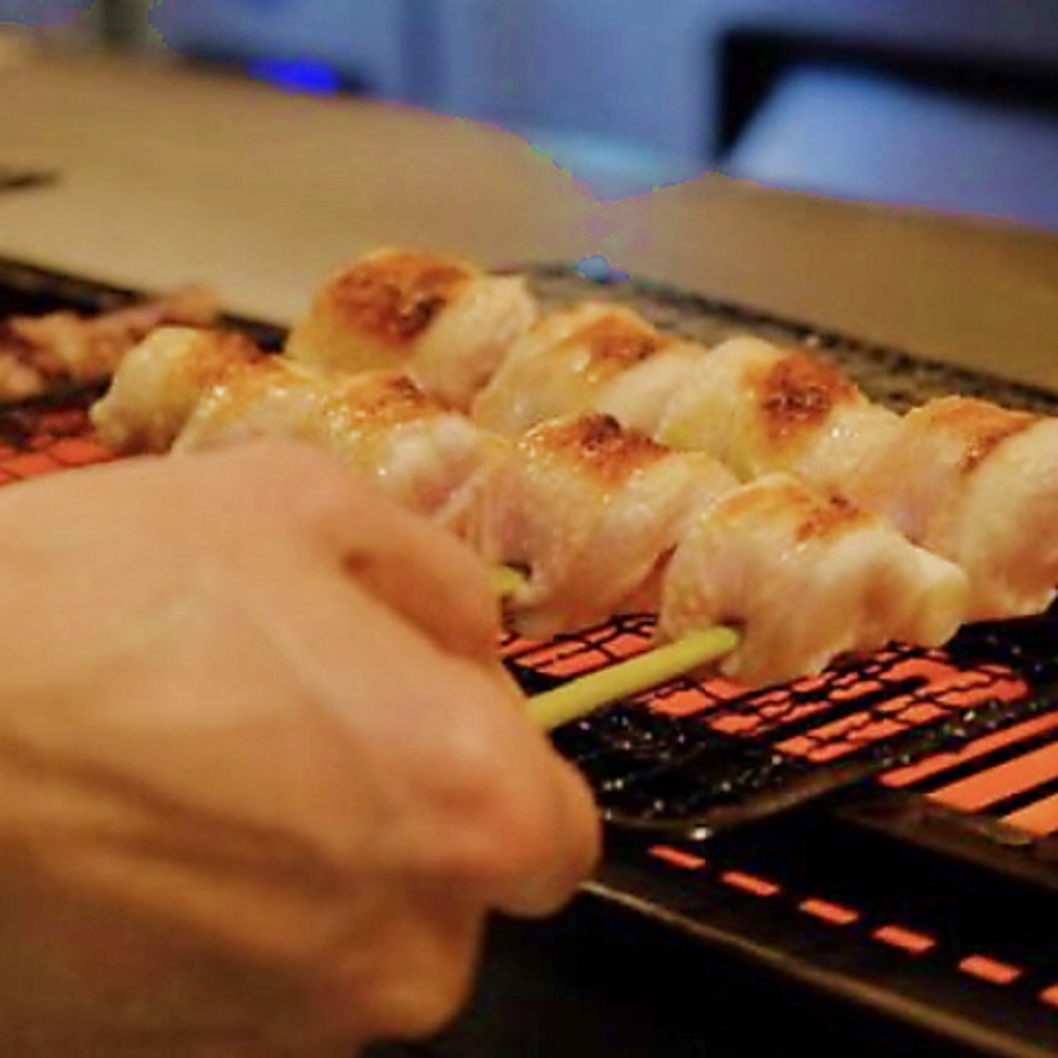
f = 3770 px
(1) How much distance separates the camera from the spot at (801, 554)? (in centimetres)
Solution: 75.9 cm
(2) The bamboo skewer stick at (618, 673): less than 90 cm from camera? Yes or no?
Solution: Yes
(3) Depth of the spot at (466, 353) from the viewer? (in centimetres)
Solution: 91.4 cm
(4) Depth estimate for the spot at (157, 823), please. (in centimetres)
Solution: 55.9 cm
(5) How much is the distance from the spot at (466, 353) to the bamboo skewer stick at (618, 673)? (in centimetres)
Solution: 22.7 cm
